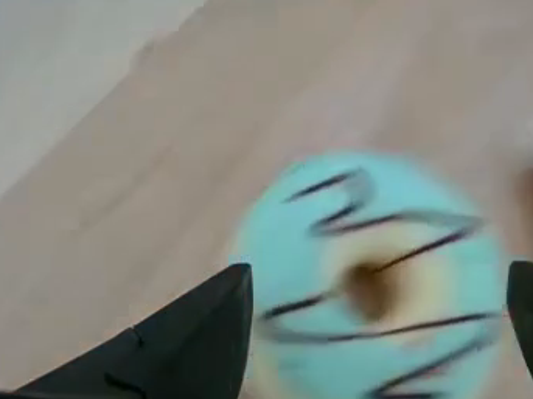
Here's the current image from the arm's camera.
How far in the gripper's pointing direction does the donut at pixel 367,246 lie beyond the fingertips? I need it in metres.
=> 0.031 m
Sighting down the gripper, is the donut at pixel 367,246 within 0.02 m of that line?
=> yep
